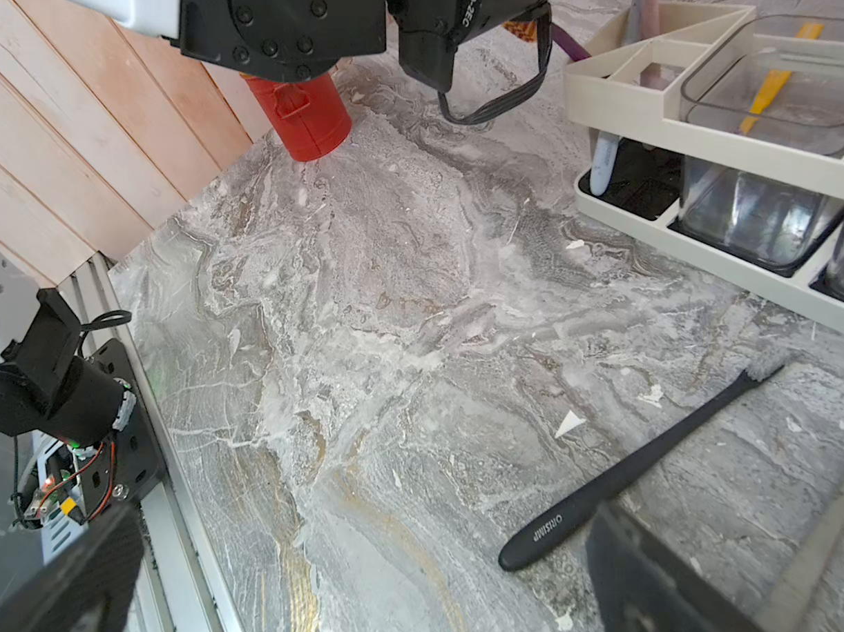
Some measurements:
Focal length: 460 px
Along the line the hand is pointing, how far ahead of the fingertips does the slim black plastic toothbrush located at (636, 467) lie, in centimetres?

around 11.7 centimetres

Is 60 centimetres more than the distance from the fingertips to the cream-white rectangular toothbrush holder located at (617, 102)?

yes

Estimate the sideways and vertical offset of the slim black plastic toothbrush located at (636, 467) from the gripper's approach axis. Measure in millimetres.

right: 144 millimetres, down: 112 millimetres

